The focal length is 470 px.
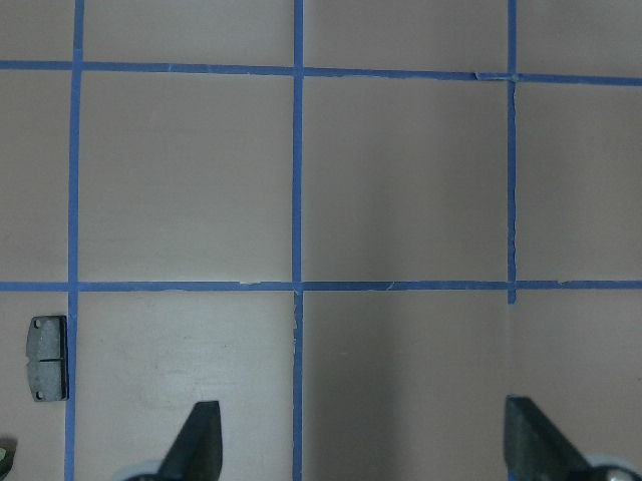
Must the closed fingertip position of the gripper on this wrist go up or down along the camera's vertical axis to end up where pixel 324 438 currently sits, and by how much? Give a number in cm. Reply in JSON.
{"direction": "down", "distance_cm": 15.7}

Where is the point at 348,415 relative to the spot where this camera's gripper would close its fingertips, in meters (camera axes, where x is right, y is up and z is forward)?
(0.015, -0.133, 0.351)

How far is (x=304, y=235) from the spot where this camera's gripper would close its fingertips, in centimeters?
36.2

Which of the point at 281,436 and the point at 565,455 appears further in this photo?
the point at 281,436

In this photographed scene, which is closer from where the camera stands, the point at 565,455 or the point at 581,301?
the point at 565,455

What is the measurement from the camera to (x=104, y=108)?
0.504 m

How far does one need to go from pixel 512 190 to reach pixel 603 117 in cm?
14.1

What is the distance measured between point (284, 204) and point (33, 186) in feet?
0.879

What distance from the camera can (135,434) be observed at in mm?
496

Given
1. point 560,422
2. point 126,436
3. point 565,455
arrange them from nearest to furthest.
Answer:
point 565,455, point 126,436, point 560,422

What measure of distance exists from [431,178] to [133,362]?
0.383m

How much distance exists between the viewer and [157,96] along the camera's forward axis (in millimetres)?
508

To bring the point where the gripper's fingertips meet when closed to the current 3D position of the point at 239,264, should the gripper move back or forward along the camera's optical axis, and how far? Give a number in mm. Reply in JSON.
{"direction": "forward", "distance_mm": 349}

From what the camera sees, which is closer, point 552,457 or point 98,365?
point 552,457

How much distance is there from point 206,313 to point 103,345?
0.370ft

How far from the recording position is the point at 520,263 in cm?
52.9

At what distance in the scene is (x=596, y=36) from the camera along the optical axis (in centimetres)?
54.3

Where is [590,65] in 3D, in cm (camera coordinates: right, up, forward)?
(31.1, 20.7, 54.1)

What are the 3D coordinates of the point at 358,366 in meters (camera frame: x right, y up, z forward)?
(0.039, -0.137, 0.514)

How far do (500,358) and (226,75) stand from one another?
440mm

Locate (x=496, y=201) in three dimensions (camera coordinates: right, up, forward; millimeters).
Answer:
(196, 46, 530)

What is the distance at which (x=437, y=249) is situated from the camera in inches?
20.63

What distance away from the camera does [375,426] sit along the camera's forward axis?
1.684 ft

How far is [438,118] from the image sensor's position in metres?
0.528

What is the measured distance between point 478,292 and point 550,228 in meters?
0.111

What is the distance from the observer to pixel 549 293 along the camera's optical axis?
531 mm

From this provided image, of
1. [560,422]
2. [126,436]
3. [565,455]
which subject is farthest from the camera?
[560,422]
